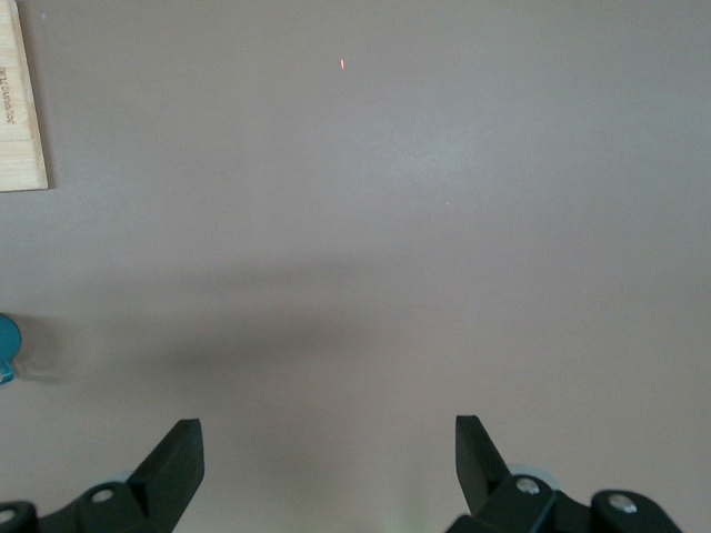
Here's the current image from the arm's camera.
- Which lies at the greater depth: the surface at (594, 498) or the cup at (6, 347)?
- the cup at (6, 347)
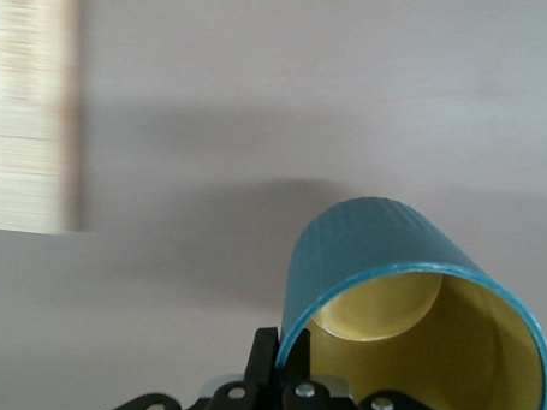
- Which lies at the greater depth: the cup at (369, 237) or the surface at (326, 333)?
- the surface at (326, 333)
